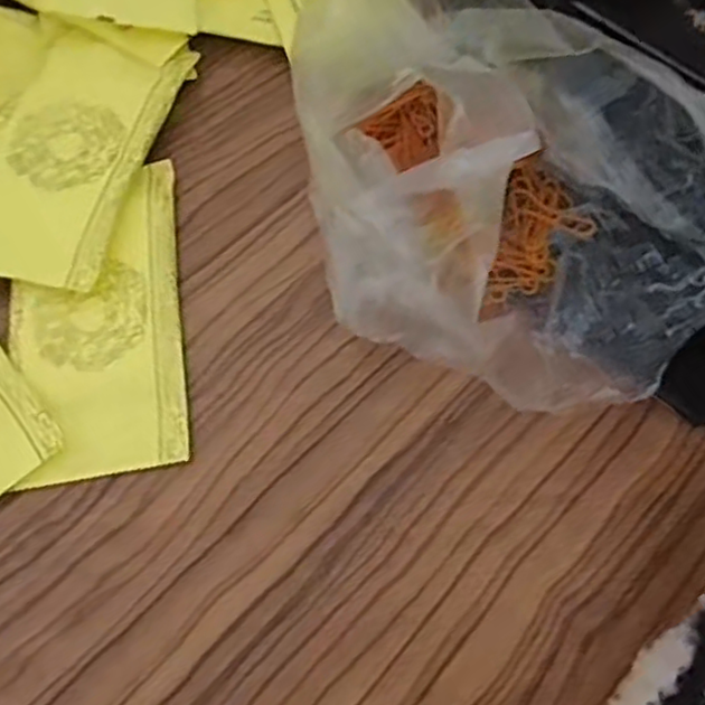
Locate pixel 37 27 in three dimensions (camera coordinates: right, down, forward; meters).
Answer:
(-0.191, -0.201, 0.463)

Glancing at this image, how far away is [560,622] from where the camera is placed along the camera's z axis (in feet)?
1.100

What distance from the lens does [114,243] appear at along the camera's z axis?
15.78 inches

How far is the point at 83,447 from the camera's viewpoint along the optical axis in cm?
37.2

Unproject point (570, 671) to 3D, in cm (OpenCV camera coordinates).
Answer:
(9.9, 14.3, 32.7)

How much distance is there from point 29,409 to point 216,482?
97 millimetres

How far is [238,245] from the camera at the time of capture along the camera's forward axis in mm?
416

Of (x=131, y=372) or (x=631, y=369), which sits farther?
(x=131, y=372)

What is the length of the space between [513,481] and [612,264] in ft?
0.408

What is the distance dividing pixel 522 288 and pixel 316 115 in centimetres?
14.2

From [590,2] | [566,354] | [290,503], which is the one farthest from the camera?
[590,2]

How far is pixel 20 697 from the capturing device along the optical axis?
337 millimetres

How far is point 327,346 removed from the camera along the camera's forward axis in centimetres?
38.4

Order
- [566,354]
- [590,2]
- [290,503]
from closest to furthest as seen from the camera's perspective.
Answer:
[566,354], [290,503], [590,2]

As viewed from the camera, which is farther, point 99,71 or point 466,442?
point 99,71

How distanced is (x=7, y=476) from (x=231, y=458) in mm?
101

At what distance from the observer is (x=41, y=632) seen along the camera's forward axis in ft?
1.135

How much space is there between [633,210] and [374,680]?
0.844ft

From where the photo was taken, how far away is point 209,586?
351 millimetres

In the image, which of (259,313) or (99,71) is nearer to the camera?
(259,313)

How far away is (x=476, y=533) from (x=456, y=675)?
6.2 centimetres

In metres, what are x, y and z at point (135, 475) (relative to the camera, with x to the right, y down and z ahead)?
(-0.100, 0.057, 0.369)

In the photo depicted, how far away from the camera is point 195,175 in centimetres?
43.7
